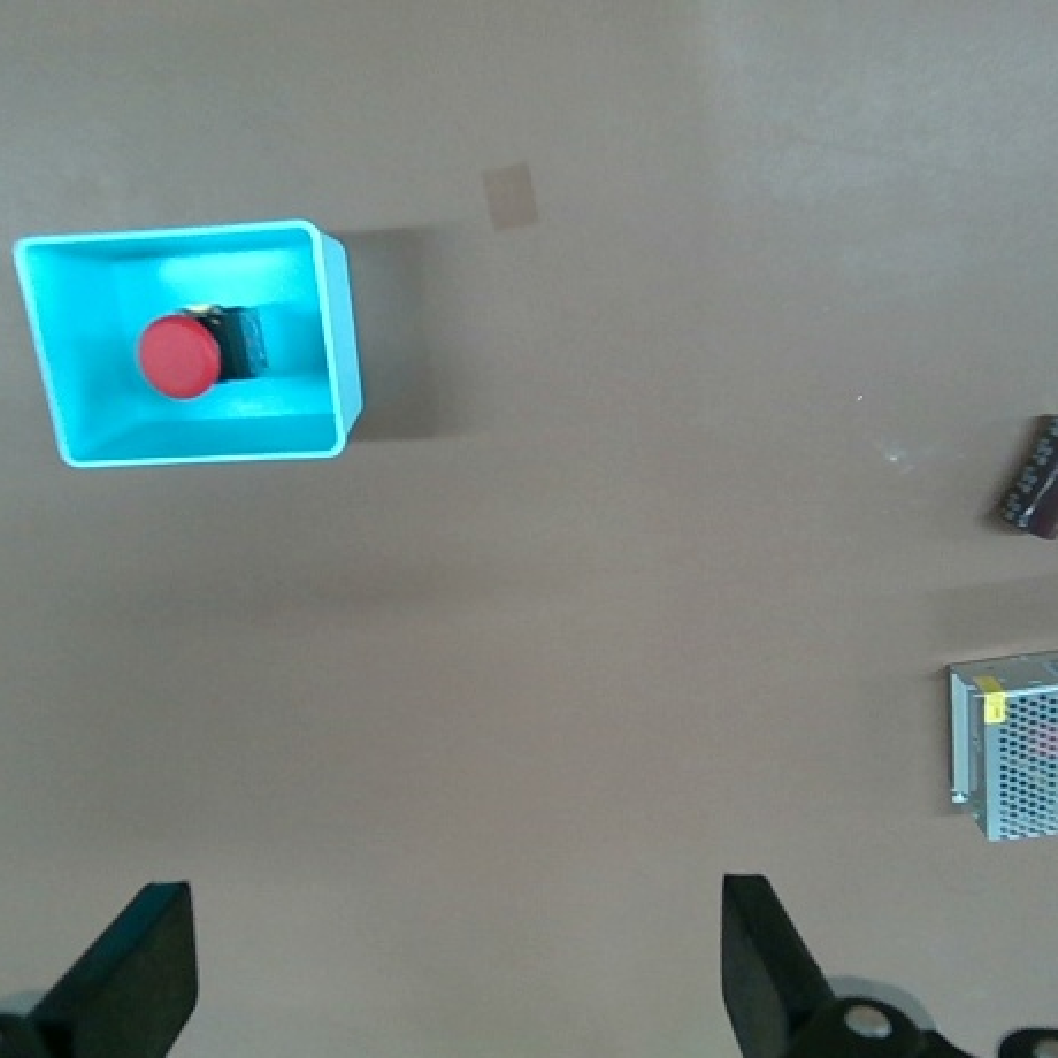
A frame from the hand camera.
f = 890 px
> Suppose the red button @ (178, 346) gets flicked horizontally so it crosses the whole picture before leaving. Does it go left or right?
right
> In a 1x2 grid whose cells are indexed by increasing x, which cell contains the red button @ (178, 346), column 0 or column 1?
column 0
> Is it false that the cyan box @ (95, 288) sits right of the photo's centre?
yes
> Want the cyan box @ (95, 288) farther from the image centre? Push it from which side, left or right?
right
